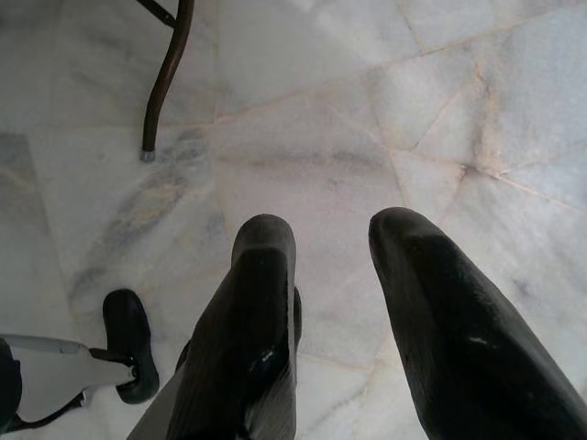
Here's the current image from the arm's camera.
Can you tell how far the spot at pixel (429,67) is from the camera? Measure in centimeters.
64.4 centimeters.
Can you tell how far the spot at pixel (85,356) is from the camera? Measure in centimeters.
48.6 centimeters.
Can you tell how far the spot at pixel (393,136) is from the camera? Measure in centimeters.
63.8 centimeters.
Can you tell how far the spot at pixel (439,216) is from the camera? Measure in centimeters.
62.6 centimeters.
